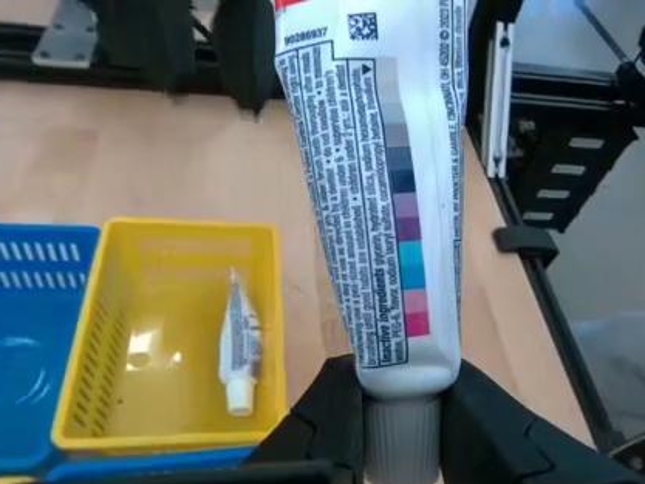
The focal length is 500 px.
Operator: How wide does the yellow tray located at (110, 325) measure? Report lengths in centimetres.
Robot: I'd estimate 11.3 centimetres.
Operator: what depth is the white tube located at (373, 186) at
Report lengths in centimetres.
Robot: Approximately 7.7 centimetres.
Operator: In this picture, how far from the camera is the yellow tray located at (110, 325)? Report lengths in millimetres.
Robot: Looks like 312 millimetres.
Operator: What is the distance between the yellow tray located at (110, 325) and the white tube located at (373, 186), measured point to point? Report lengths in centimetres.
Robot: Approximately 28.5 centimetres.
